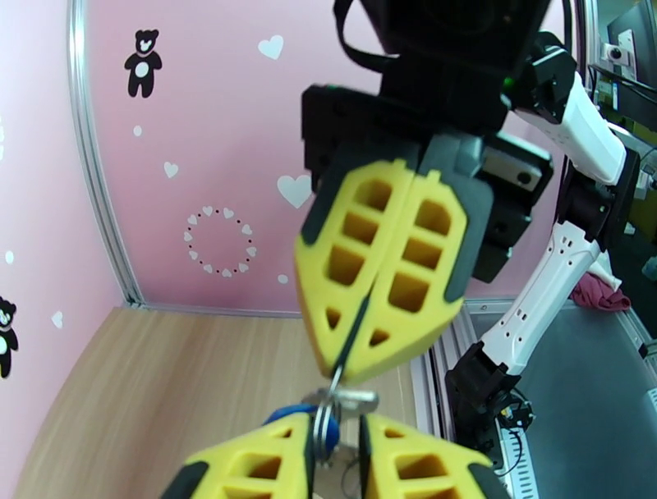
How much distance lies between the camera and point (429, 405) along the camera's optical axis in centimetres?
50.7

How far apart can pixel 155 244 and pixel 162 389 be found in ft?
1.17

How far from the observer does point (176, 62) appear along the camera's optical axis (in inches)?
20.48

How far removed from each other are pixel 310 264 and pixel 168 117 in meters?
0.64

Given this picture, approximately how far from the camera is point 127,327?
26.06 inches

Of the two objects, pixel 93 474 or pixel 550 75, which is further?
pixel 93 474

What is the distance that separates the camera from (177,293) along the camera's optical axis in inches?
31.39

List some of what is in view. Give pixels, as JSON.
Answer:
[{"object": "metal ring", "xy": [325, 423]}]

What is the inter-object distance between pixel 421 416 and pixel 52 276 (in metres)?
0.75

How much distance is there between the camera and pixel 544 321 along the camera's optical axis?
1.140ft

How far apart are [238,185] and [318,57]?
0.941 ft

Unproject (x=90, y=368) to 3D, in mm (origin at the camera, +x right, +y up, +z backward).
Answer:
(-519, -232, -551)

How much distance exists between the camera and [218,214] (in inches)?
26.73

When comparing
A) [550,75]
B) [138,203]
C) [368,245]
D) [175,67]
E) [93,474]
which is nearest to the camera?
[368,245]

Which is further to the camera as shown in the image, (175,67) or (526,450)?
(175,67)

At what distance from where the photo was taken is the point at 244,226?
27.17 inches

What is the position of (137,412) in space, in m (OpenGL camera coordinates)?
(-0.348, -0.269, -0.477)

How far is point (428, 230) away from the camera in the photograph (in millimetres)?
107
